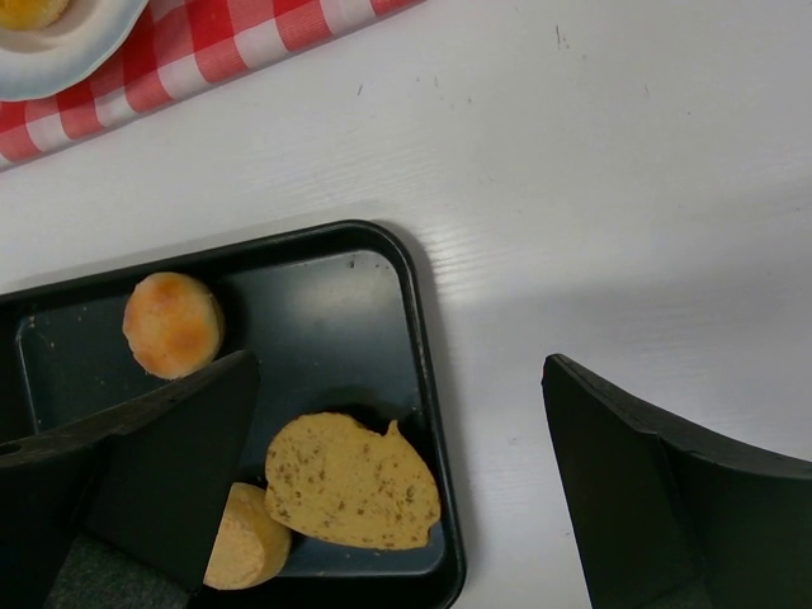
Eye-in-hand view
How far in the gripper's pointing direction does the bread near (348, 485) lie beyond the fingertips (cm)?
2.4

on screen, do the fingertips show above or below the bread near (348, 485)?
above

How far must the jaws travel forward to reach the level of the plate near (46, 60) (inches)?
9.0

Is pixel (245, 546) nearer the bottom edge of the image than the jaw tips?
yes

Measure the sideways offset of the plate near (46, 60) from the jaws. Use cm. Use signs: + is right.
-22.6

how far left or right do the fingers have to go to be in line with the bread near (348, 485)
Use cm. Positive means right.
-3.5

